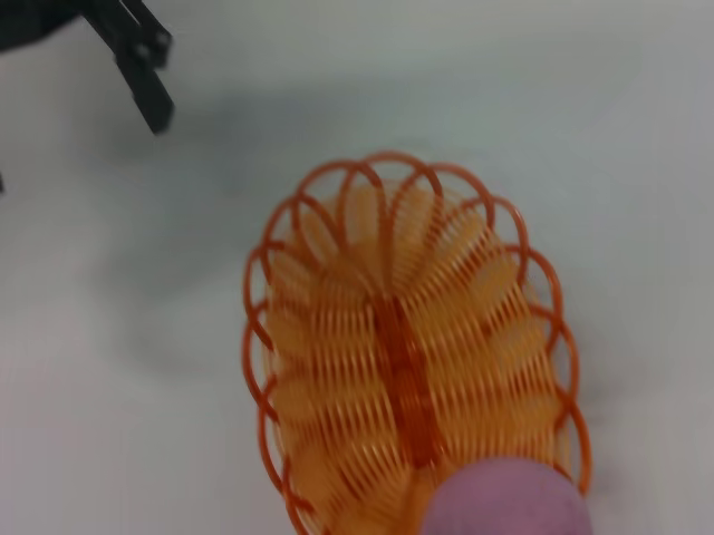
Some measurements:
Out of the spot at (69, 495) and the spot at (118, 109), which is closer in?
The spot at (69, 495).
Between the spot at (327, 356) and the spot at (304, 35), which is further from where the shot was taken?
The spot at (304, 35).
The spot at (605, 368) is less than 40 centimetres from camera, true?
Yes.
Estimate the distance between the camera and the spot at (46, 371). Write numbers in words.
Thirty centimetres.
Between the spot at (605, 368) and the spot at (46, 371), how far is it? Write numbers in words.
Twenty-four centimetres.
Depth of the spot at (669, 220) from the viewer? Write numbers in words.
Thirty-three centimetres.
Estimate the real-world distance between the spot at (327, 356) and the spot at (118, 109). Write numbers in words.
Eighteen centimetres.
